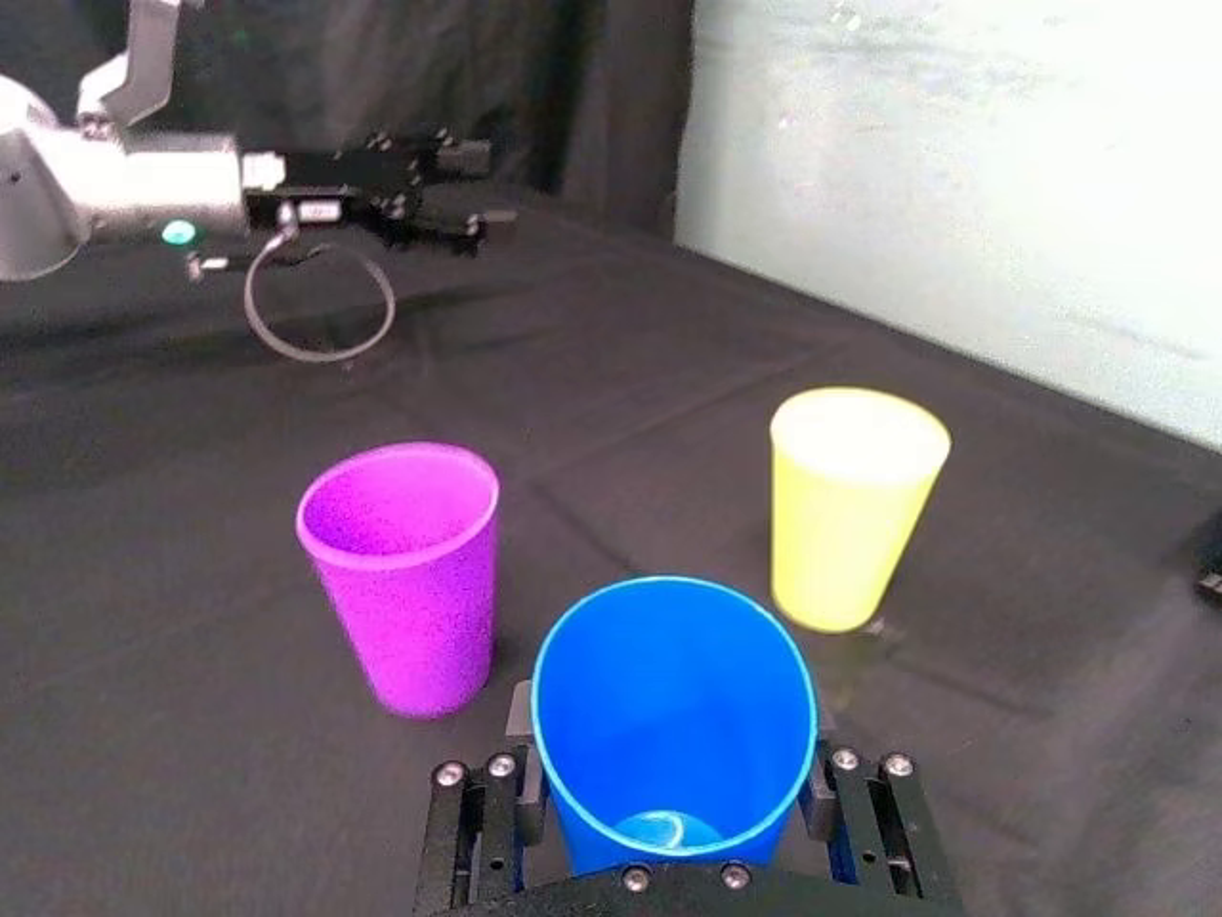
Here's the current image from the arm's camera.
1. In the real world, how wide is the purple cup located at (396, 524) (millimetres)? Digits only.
54
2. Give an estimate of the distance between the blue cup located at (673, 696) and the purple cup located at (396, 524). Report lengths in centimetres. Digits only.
13.7
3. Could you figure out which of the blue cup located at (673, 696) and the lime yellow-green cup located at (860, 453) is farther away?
lime yellow-green cup
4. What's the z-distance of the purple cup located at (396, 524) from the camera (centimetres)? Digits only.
27.8
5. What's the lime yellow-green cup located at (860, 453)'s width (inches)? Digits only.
2.1
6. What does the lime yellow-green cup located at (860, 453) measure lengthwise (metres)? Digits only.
0.098
